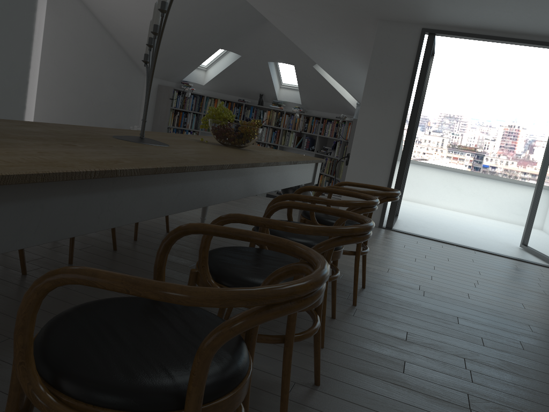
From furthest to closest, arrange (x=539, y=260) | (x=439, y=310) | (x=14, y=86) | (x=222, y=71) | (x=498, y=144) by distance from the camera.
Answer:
1. (x=498, y=144)
2. (x=222, y=71)
3. (x=14, y=86)
4. (x=539, y=260)
5. (x=439, y=310)

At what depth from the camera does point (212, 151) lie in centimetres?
250

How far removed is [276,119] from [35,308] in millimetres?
10017

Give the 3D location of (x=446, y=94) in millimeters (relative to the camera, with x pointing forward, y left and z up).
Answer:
(21350, -7744, 4357)

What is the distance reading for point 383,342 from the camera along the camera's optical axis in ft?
8.06

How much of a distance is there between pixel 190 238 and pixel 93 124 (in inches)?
208

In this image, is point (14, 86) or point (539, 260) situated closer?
point (539, 260)

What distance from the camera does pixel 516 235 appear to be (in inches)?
292

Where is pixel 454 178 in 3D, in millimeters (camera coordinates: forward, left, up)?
(9222, -3501, 249)

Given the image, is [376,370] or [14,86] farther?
[14,86]

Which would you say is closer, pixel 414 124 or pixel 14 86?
pixel 414 124

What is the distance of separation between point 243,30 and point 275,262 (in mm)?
7632

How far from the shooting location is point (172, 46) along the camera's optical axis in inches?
325

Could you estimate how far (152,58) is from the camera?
2.25 m

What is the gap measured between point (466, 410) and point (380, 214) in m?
3.98

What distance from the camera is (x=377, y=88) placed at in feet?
18.8

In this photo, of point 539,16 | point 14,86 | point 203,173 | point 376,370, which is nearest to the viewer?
point 203,173

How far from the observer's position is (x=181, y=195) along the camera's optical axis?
1745 mm

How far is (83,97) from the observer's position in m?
7.82

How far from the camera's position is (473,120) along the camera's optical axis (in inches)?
819

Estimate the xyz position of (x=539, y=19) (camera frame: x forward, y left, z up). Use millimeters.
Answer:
(4940, -2750, 1788)

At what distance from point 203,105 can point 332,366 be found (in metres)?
8.70

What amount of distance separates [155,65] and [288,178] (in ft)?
3.95
